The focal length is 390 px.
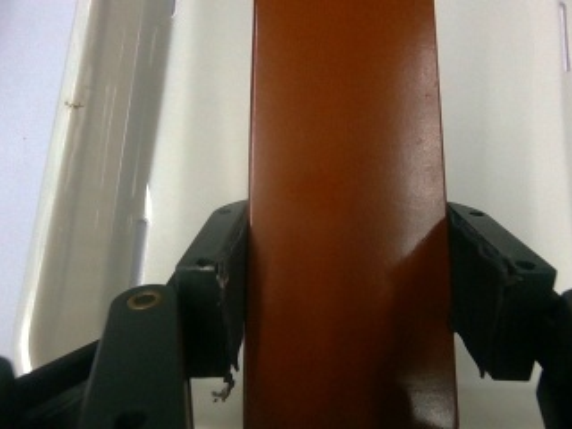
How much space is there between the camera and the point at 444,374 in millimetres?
83

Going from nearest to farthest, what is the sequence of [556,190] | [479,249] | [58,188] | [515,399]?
[479,249] < [58,188] < [515,399] < [556,190]

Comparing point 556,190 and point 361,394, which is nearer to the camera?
point 361,394

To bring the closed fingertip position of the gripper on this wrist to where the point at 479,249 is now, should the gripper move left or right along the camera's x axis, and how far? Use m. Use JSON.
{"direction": "right", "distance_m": 0.024}

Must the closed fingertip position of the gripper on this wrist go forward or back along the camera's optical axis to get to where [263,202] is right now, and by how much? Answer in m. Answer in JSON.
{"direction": "back", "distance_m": 0.020}

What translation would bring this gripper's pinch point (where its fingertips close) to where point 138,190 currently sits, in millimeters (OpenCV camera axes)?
(-67, -17, 28)

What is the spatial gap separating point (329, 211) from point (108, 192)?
7.6 centimetres

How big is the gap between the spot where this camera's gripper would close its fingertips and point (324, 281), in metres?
0.026

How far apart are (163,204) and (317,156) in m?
0.072

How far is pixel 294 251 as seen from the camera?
0.089 meters

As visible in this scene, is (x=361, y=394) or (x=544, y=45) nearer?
(x=361, y=394)

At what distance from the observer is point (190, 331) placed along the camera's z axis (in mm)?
72

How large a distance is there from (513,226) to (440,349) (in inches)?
3.68

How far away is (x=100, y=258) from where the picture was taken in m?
0.123

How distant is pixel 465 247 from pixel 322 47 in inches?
2.32

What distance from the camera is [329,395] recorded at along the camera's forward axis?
8.3 cm

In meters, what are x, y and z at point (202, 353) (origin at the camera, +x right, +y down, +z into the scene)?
(-0.016, 0.026, 0.074)

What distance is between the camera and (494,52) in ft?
0.539

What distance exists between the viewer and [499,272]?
0.225ft

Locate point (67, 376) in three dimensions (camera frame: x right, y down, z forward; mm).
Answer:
(-36, 27, 65)

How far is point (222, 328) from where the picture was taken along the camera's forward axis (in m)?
0.073

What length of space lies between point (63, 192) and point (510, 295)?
0.110m

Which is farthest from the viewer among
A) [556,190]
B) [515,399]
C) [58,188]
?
[556,190]

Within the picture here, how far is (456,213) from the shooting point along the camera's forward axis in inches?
3.56

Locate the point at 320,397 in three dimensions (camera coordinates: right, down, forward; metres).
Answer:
(0.008, 0.040, 0.083)

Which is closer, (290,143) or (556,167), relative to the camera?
(290,143)
